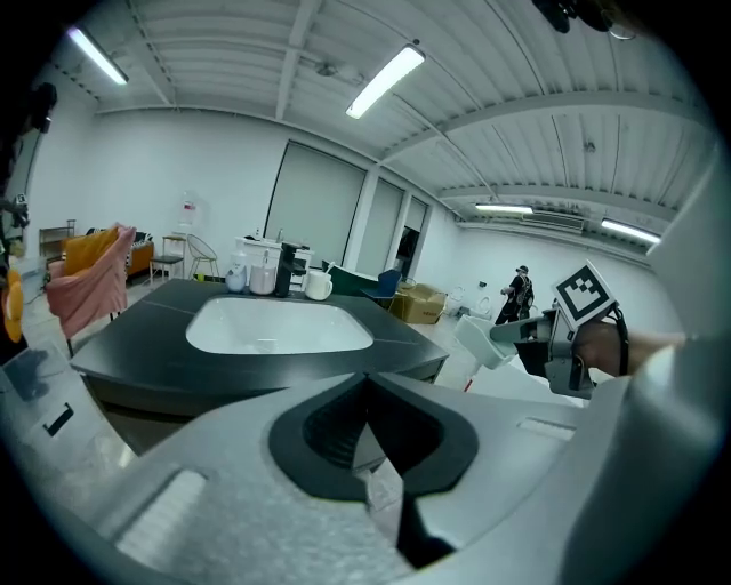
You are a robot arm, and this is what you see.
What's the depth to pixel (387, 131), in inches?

I'd estimate 83.6in.

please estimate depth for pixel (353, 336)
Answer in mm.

About 438mm.

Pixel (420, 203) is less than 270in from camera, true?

yes

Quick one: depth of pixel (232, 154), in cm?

The depth is 179.8cm.

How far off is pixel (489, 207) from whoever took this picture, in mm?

It's 2955mm away.

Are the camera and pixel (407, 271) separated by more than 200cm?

yes

